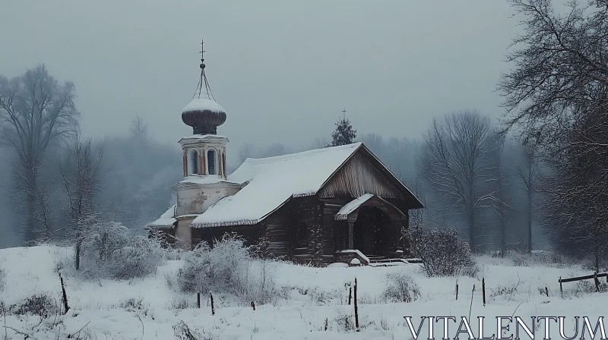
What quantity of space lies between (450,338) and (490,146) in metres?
48.7

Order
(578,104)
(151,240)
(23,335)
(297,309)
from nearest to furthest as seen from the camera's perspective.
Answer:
(23,335) → (297,309) → (578,104) → (151,240)

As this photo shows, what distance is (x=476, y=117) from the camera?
5453 centimetres

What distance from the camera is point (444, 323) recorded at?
33.5 feet

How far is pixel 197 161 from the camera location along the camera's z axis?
35594 millimetres

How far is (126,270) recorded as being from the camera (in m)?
22.6

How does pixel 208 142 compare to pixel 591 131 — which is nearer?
pixel 591 131

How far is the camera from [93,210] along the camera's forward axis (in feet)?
97.5

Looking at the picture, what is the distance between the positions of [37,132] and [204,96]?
15629 millimetres

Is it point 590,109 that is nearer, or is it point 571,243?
point 590,109

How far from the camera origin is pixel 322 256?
28.0m

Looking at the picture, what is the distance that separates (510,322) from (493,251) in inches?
1581

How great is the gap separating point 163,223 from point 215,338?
86.5 feet

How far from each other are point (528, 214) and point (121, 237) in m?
36.1

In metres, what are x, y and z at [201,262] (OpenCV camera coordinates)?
(-3.52, 3.16, 21.34)

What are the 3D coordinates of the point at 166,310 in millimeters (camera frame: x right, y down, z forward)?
(-3222, 3294, 14648)

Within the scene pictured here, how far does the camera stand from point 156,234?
2633 cm

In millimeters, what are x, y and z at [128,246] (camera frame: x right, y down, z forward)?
(-6612, 2871, 23438)

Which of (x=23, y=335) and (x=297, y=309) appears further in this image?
(x=297, y=309)

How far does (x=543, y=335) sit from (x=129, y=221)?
62540 mm

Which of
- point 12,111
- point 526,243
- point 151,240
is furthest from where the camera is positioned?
point 526,243

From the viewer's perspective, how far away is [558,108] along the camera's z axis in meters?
17.0

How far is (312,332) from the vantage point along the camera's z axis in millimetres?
10641
